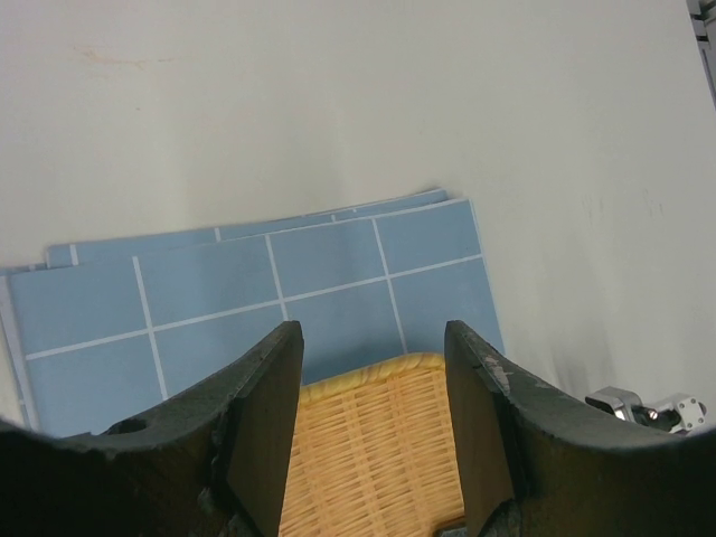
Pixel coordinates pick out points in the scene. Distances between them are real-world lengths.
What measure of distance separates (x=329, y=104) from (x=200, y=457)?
33.8cm

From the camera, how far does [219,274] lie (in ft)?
1.04

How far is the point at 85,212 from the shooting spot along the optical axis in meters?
0.29

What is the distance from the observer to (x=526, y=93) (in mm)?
447

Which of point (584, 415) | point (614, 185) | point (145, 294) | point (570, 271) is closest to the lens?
point (584, 415)

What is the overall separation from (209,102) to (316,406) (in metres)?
0.22

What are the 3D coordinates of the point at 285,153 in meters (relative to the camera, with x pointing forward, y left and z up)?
(0.348, 0.051, 0.082)

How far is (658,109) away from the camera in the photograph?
52.2 centimetres

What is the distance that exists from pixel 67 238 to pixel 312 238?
14.9cm

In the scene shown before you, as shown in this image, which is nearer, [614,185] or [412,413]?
[412,413]

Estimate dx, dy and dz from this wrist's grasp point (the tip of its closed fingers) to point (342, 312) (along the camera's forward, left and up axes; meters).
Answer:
(0.196, 0.015, -0.012)

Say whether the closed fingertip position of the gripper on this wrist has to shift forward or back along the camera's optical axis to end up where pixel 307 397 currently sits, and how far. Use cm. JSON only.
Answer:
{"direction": "forward", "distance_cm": 15.1}

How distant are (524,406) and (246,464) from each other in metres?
0.05

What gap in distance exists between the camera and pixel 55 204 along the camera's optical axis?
0.949 feet

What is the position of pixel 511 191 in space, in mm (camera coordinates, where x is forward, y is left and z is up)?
(422, -136, 68)

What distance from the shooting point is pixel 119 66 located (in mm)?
315

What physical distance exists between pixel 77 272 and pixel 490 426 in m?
0.28

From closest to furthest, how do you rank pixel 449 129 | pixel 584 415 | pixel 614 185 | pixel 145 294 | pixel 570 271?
1. pixel 584 415
2. pixel 145 294
3. pixel 449 129
4. pixel 570 271
5. pixel 614 185

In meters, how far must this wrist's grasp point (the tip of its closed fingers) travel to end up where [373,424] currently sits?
0.20

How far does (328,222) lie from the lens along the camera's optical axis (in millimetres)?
351

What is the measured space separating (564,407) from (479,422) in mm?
21

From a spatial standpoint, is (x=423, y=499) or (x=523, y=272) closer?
(x=423, y=499)

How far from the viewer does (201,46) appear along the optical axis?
0.34m

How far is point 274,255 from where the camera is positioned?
1.092ft

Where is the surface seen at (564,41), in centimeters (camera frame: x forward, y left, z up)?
(47.8, -20.9, 22.9)

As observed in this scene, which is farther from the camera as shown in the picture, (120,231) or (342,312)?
(342,312)

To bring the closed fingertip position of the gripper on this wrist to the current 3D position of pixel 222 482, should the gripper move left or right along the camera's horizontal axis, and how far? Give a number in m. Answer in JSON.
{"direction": "left", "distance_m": 0.025}
